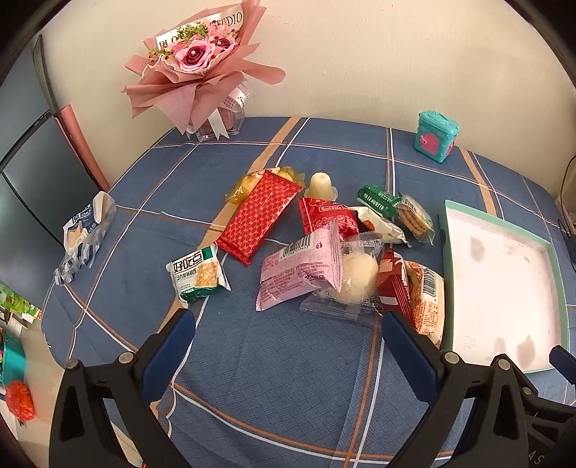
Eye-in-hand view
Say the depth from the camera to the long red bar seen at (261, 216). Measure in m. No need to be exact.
0.27 m
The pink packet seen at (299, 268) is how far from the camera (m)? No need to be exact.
0.19 m
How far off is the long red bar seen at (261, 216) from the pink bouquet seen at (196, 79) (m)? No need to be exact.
0.31 m
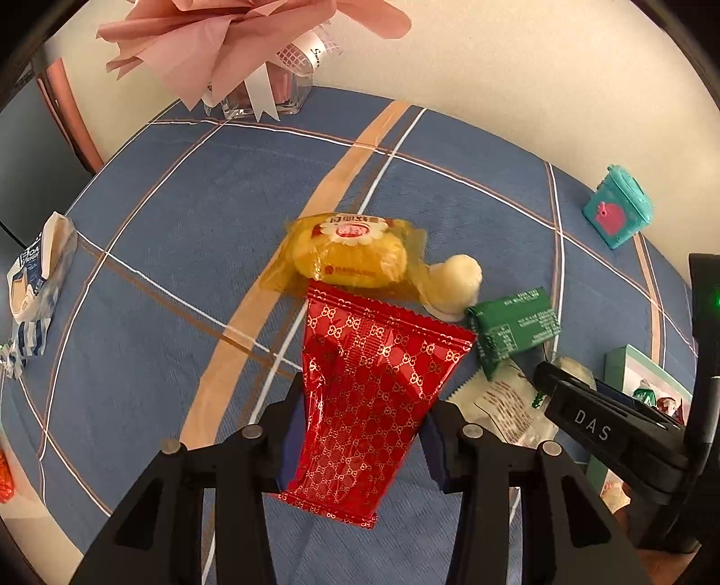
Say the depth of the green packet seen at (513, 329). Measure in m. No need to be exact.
0.17 m
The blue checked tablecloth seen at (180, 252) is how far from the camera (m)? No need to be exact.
0.20 m
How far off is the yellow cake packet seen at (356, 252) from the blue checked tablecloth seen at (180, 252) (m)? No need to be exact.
0.16 m
